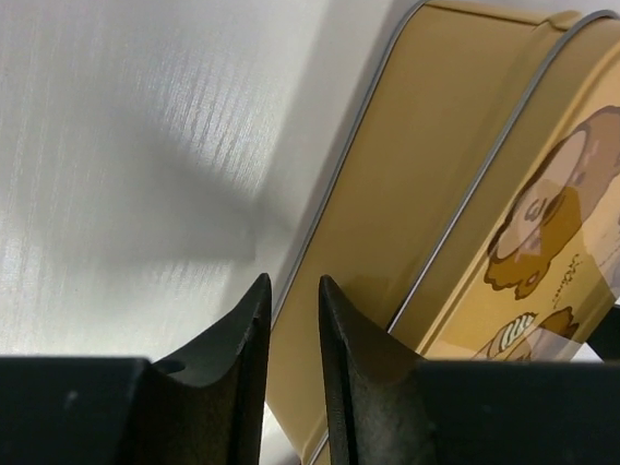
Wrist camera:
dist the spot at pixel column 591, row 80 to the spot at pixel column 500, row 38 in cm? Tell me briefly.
Somewhere around 2.6 cm.
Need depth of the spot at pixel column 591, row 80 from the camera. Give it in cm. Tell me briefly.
About 9.8 cm from the camera.
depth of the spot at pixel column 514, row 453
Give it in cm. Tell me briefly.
Approximately 3.0 cm.
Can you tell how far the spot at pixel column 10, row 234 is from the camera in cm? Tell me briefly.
I'd say 10.6 cm.
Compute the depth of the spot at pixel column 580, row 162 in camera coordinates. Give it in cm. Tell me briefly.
It's 11.3 cm away.
